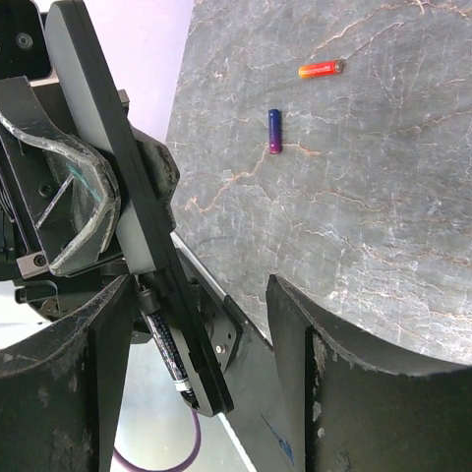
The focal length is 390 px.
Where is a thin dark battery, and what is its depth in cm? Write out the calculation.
Pixel: (273, 113)
Endpoints: (274, 109), (276, 153)
Size in the image = sqrt((276 - 274)^2 + (153 - 109)^2) = 44 px
True size: about 4.3 cm
Depth = focal length * true size / size in the image = 390 * 4.3 / 44 = 38.1 cm
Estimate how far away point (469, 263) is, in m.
0.22
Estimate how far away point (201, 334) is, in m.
0.13
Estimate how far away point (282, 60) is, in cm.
37.3
